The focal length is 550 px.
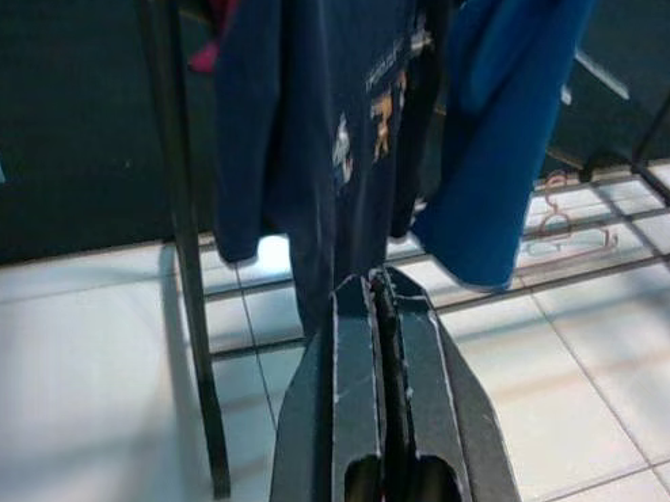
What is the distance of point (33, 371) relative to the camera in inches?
33.64

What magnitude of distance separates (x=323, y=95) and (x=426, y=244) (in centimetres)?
23.8

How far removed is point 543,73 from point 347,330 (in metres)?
0.35

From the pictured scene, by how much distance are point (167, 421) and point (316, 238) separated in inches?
21.16

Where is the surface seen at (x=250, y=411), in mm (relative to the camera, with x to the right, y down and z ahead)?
(-128, 242, 847)

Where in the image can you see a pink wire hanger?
[566,217]

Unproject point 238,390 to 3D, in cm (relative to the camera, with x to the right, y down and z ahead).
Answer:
(-15.1, 21.5, 86.8)

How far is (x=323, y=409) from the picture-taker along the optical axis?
0.07 metres

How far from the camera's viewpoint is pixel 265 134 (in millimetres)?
346

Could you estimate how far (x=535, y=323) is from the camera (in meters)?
1.01

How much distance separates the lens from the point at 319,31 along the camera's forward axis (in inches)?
12.19

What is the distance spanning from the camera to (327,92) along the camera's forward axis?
343 millimetres

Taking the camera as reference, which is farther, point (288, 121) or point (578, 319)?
point (578, 319)

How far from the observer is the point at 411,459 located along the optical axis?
0.07m

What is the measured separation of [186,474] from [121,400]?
0.505 feet

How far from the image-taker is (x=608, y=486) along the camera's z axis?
0.83 metres

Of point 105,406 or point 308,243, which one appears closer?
point 308,243

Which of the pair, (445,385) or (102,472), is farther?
(102,472)
